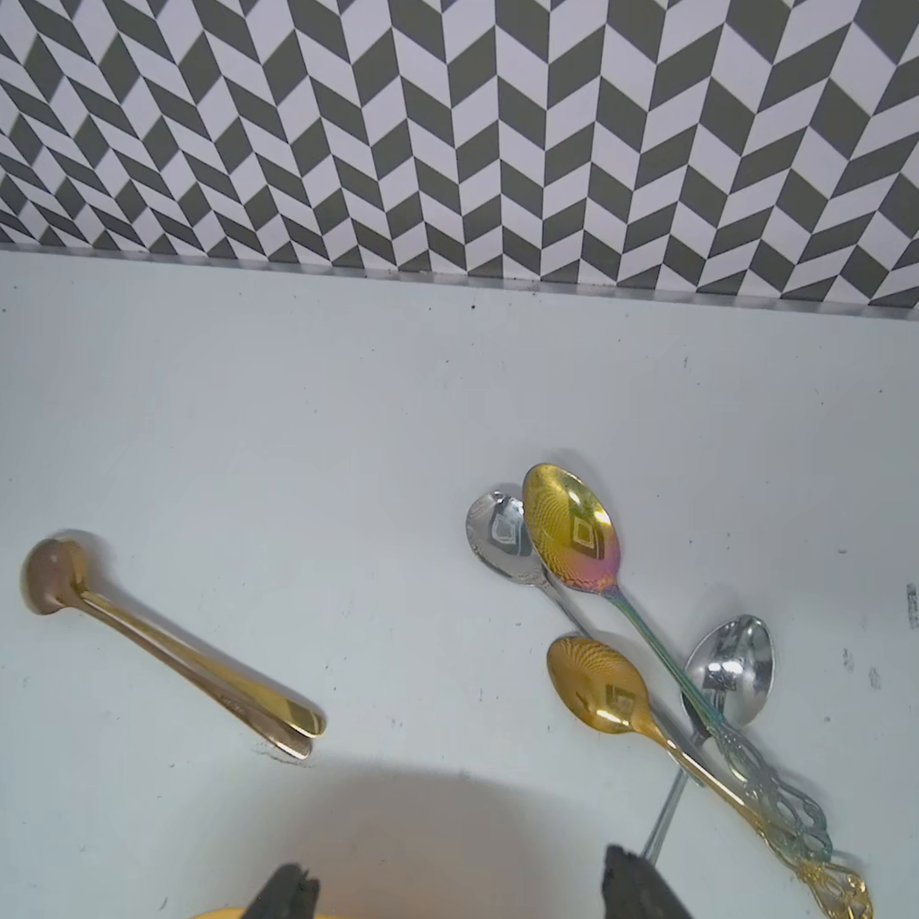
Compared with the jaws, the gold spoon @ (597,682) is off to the right.
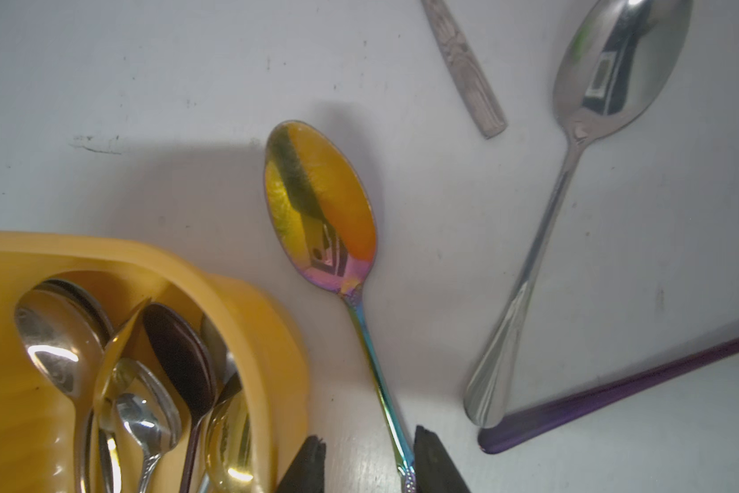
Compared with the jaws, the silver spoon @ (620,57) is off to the right.
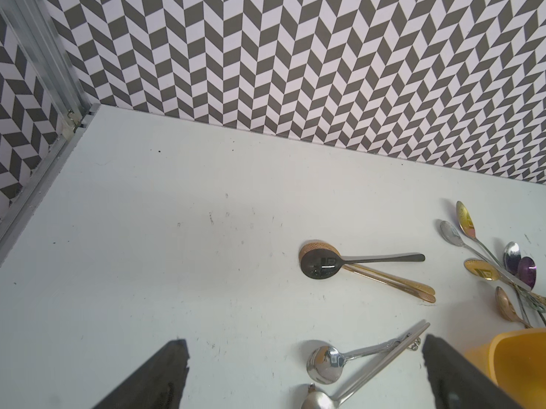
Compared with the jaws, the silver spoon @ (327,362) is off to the right.
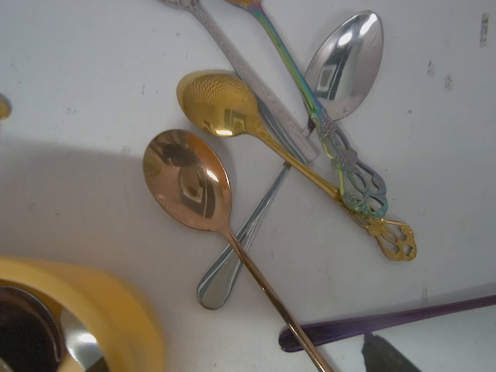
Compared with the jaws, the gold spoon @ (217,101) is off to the left.
